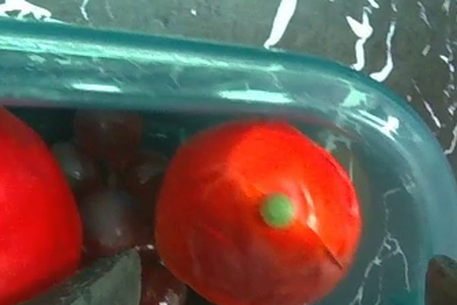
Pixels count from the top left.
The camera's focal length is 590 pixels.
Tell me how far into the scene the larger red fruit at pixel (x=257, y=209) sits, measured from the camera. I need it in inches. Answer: 5.0 inches.
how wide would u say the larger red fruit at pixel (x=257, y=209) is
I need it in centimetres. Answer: 5.0 centimetres.
